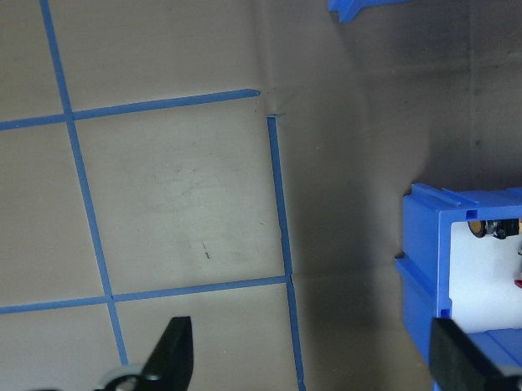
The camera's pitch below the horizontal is 78 deg.
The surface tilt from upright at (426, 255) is 0 deg.
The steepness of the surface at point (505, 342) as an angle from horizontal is 88 deg.
